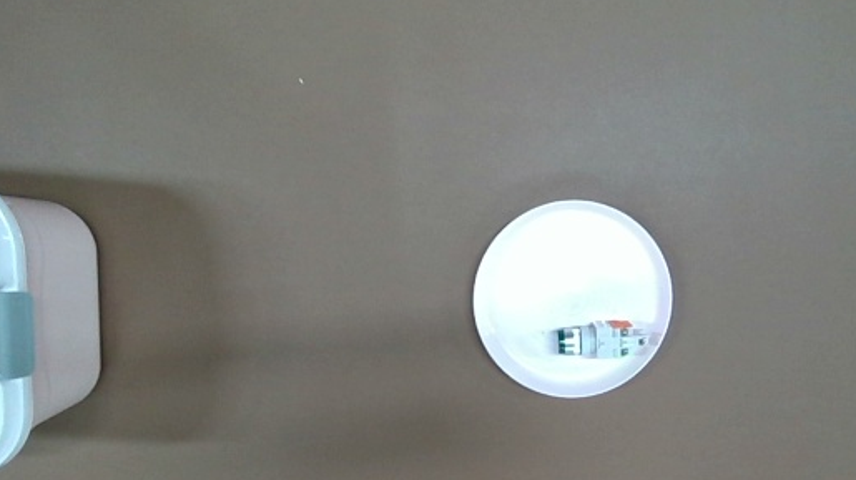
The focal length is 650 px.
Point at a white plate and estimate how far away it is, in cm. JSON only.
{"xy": [574, 261], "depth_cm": 60.7}
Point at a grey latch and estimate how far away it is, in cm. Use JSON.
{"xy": [5, 342], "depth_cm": 46.3}
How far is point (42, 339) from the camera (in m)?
0.512
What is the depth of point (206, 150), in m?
0.597
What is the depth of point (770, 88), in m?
0.584
